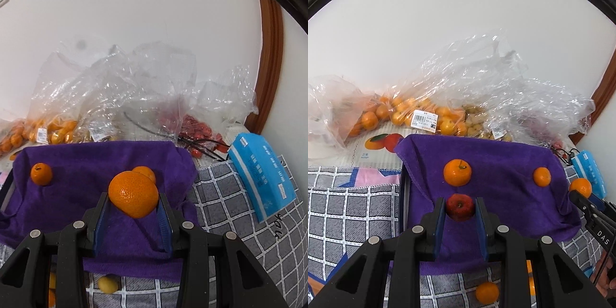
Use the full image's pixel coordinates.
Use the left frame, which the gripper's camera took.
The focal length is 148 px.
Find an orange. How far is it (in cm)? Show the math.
Position in the image: (133, 197)
Endpoints: (113, 178), (154, 208)
Size in the image = √((154 - 113)² + (208 - 178)²) = 51 px
True size ≈ 3.9 cm
Distance = focal length · true size / size in the image = 148 · 3.9 / 51 = 11.3 cm
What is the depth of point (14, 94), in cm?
31.7
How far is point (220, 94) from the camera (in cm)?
28.2
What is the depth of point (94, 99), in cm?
28.1
